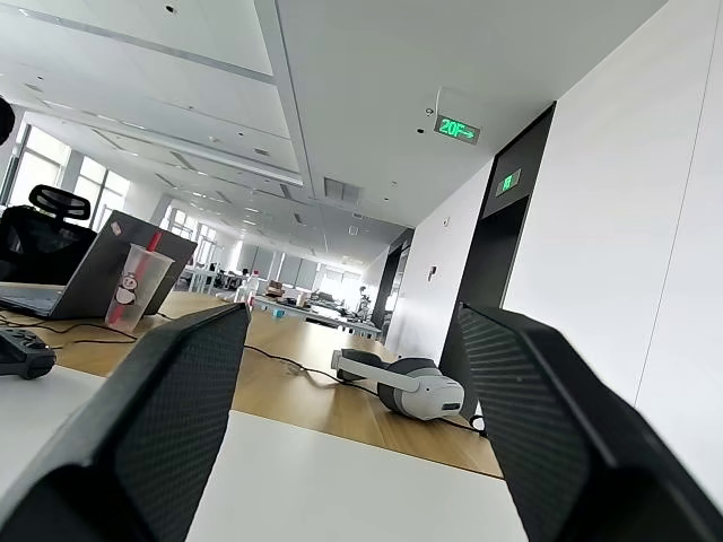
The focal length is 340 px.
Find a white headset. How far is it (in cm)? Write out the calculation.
Pixel: (406, 391)
Opposite edges: (394, 411), (400, 359)
Span in the image = sqrt((400 - 394)**2 + (411 - 359)**2) = 52 px
True span ~ 9.7 cm
Depth = focal length * true span / span in the image = 340 * 9.7 / 52 = 63.4 cm
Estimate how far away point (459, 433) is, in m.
0.617
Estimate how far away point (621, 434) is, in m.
0.053
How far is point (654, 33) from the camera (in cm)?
150.0
